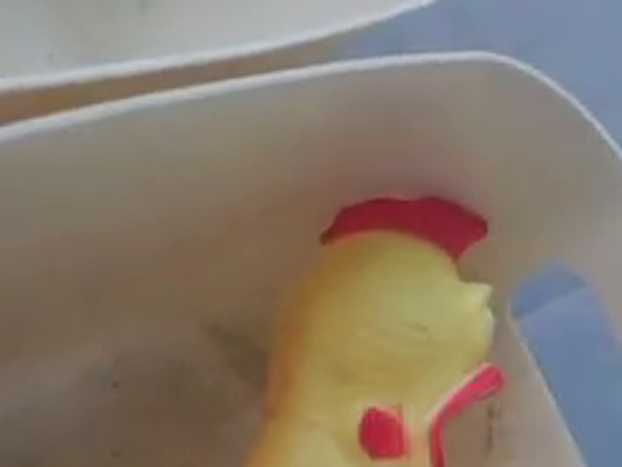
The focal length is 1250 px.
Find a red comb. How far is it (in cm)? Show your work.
Location: (432, 219)
Edge pixels: (339, 214), (485, 233)
Apparent span = √((485 − 339)² + (233 − 214)²) = 147 px
Real span ≈ 4.1 cm
Depth = focal length × real span ÷ apparent span = 1250 × 4.1 ÷ 147 = 34.9 cm
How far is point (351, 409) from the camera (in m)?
0.295
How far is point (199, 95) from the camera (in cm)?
19.9
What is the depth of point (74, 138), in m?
0.179
